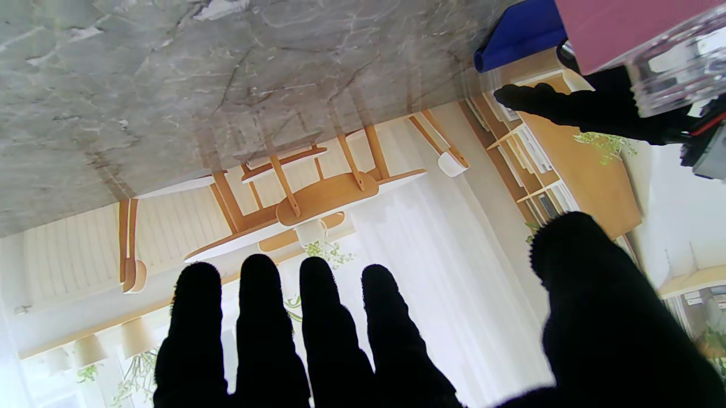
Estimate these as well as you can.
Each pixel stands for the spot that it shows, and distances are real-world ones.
From the point at (319,92) to the point at (290,199) it is 23.0 centimeters.
The estimated depth of the point at (290,199) from the camera is 51.9 centimeters.
Straight-line distance, the point at (20,193) to the point at (191,34): 29.4 centimeters.
The point at (191,34) is at a depth of 17.8 centimeters.
Checking the point at (319,92) against the point at (534,360), the farther from the camera turns out to be the point at (534,360).
